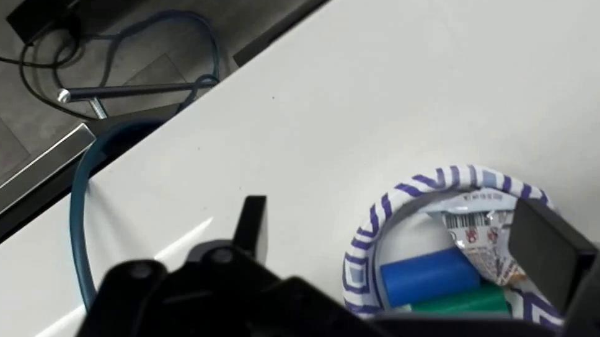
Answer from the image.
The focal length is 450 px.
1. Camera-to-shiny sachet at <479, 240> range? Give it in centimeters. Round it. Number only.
28
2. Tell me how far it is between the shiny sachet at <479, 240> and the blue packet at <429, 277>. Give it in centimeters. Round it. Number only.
4
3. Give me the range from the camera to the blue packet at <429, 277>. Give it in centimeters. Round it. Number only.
30
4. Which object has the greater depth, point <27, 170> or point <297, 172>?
point <27, 170>
